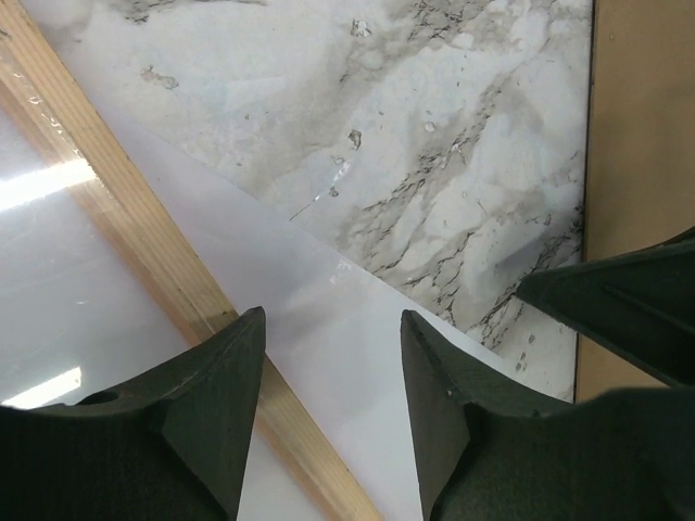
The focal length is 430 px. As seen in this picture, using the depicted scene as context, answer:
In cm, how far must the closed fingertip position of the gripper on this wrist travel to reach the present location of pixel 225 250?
5.0

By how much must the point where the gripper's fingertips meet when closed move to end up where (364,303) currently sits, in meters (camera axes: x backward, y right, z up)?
(-0.049, 0.013, 0.001)

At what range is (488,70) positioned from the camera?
0.705ft

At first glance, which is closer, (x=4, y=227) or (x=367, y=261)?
(x=4, y=227)

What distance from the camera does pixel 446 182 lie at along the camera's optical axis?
212mm

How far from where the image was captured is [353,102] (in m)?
0.181

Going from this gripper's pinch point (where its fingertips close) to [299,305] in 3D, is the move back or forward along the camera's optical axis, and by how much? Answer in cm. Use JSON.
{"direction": "forward", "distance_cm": 3.3}

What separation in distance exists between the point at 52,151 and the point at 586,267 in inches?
8.34

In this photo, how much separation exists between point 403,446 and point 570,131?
0.206 m

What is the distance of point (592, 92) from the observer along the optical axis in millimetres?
256

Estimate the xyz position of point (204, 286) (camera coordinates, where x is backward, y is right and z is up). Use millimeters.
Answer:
(-158, -54, -7)

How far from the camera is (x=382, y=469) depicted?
21.6 cm

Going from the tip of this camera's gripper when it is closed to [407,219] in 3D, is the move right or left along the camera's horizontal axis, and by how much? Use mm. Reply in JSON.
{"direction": "right", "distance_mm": 34}

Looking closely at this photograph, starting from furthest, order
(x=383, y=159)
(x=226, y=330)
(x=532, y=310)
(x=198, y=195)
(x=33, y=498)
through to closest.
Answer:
(x=532, y=310) > (x=383, y=159) > (x=198, y=195) > (x=226, y=330) > (x=33, y=498)

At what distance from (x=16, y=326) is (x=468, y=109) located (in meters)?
0.207

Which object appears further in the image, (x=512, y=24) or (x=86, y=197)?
(x=512, y=24)

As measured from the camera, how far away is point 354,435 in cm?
20.5

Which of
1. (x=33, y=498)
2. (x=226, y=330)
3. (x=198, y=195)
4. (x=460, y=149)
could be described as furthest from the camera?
(x=460, y=149)

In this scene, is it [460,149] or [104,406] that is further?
[460,149]

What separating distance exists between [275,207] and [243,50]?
59 mm

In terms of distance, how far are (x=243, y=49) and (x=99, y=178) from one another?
0.229 ft

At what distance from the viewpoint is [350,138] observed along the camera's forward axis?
0.600 feet

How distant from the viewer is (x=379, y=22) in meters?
0.182

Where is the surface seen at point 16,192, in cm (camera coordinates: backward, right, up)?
(-12.8, -10.2, 2.2)

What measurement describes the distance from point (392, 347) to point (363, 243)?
5.5 centimetres

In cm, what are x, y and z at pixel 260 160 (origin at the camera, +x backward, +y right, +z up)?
(-16.5, -3.5, 4.1)

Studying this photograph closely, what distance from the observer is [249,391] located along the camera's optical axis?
12.6 centimetres
